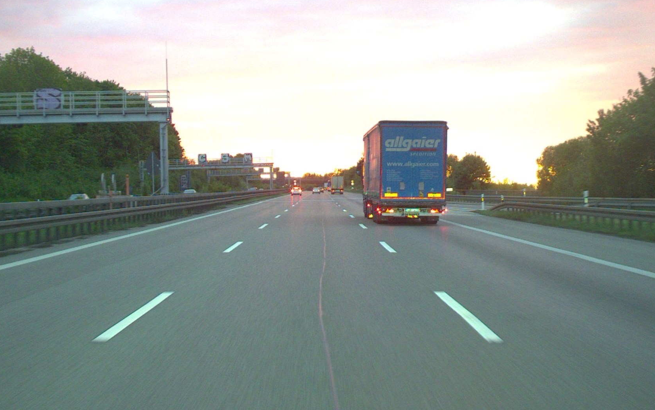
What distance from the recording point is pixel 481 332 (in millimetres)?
14121

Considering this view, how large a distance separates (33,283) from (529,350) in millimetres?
10696

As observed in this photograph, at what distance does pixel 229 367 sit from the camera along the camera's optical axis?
1129 cm

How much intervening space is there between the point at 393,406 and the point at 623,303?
8744 mm

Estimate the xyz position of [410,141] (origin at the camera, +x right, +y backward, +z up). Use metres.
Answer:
(3.12, -50.65, 2.37)

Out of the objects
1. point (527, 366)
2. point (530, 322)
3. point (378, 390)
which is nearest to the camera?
point (378, 390)

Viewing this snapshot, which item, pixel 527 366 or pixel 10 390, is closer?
pixel 10 390

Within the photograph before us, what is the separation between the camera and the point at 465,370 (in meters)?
11.2

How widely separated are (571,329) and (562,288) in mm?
5834

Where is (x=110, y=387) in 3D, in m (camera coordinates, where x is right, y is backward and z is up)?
(-1.63, -10.13, -1.37)

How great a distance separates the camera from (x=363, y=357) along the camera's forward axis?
1202 centimetres

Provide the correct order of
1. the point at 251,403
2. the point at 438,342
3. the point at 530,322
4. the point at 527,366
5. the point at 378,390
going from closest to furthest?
the point at 251,403 → the point at 378,390 → the point at 527,366 → the point at 438,342 → the point at 530,322

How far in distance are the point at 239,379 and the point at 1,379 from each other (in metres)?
1.87

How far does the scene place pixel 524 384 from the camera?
1036 centimetres

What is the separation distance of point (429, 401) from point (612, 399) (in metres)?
1.34

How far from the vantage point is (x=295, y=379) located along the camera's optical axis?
1077cm

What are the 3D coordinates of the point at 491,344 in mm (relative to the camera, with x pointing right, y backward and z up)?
(1589, -13089, -1344)

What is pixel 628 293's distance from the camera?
18958mm

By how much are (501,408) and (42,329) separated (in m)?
6.50

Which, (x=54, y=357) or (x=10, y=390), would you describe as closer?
(x=10, y=390)

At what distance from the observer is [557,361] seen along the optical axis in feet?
38.8

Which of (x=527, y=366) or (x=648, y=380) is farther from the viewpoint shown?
(x=527, y=366)

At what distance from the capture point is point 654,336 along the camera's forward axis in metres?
13.7
